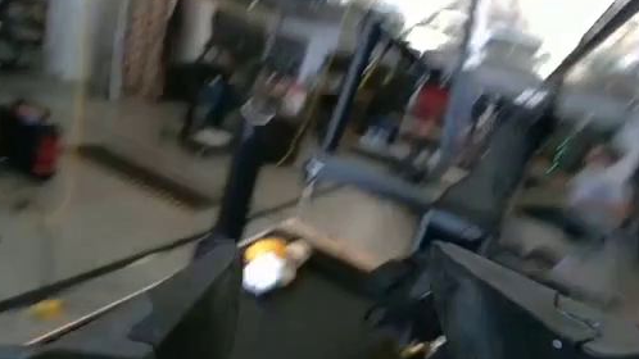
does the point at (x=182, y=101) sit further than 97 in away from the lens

yep

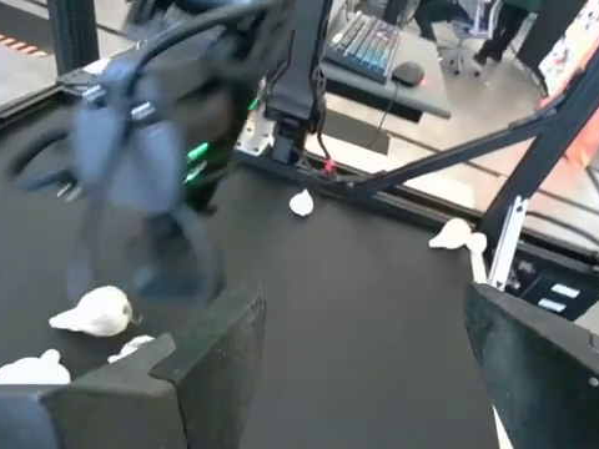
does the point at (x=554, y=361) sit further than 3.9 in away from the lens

nope

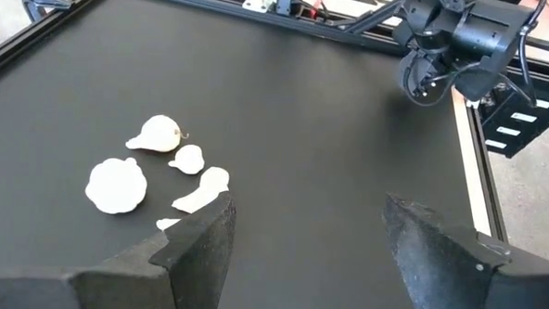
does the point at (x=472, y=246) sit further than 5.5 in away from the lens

nope

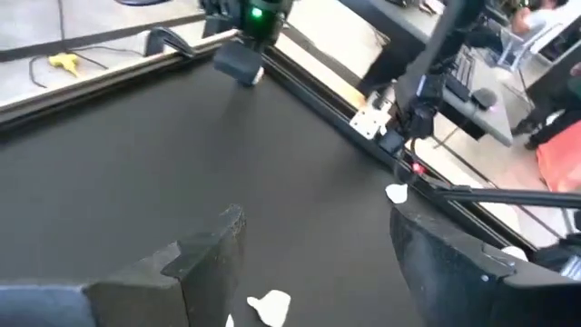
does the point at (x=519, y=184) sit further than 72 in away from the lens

yep

